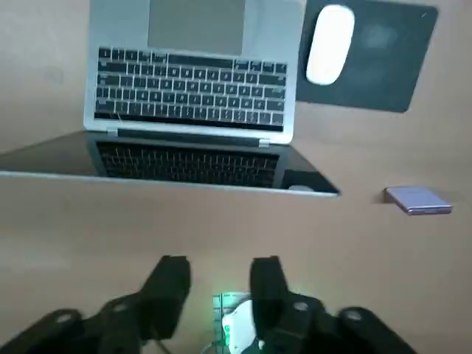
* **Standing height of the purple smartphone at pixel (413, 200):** 84mm
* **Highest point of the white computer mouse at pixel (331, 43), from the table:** 26mm
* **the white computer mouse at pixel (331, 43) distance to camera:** 442mm
